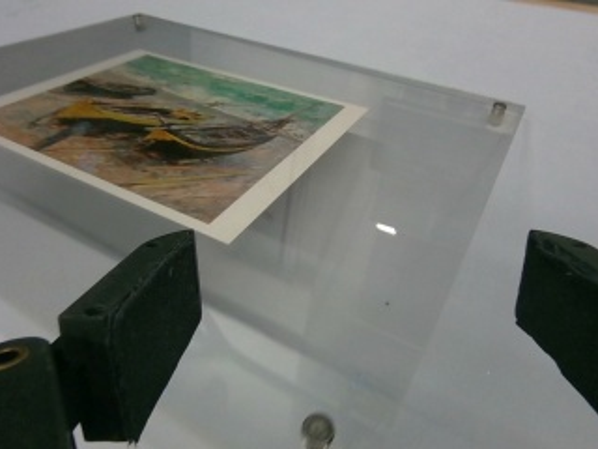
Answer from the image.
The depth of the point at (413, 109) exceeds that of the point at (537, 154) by 0.035 meters.
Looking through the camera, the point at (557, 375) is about 0.152 meters away.
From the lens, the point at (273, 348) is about 0.173 meters away.
